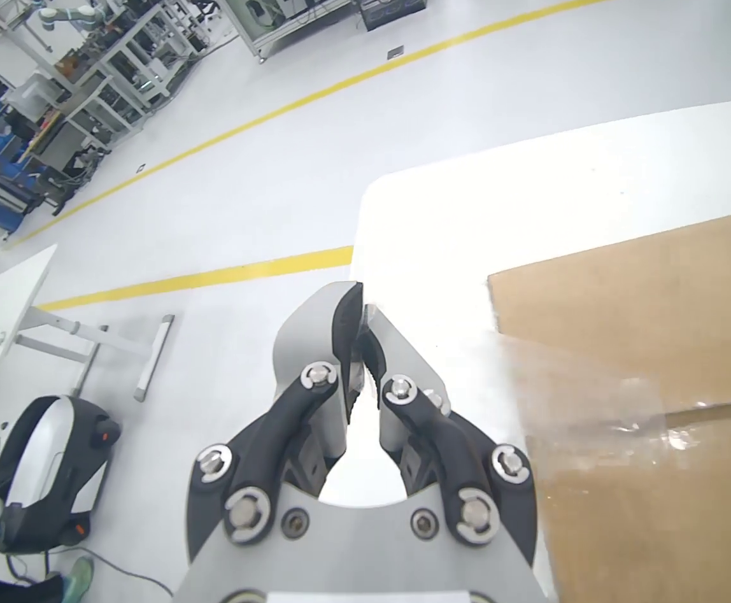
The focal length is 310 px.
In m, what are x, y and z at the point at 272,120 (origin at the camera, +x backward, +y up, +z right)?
(-2.258, 1.353, -0.698)

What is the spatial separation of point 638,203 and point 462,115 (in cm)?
135.6

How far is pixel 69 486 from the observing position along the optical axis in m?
1.186

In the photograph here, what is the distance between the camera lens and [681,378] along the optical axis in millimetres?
165

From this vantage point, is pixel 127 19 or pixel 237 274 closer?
pixel 237 274

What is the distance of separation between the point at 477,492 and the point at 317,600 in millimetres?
37

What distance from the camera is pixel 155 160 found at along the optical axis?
9.770 feet

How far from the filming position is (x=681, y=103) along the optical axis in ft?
3.469

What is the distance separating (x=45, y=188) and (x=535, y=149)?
569.3 cm

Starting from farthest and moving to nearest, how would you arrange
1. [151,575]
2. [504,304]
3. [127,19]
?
[127,19] > [151,575] > [504,304]

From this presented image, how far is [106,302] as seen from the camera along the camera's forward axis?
83.41 inches

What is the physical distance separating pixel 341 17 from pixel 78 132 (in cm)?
410.6

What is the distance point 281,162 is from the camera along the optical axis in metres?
1.948

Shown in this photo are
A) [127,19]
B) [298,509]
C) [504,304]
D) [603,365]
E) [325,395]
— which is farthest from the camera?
[127,19]

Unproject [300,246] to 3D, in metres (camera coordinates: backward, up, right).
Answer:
(-1.512, 0.271, -0.320)

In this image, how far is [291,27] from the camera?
8.522 ft

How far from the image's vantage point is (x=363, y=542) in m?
0.056

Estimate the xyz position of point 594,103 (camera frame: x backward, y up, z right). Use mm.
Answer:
(-1212, 821, 947)

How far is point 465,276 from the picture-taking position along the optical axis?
0.430 m

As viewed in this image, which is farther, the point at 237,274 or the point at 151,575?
the point at 237,274

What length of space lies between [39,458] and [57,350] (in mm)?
744

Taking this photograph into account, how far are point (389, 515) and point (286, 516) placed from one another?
0.84 inches
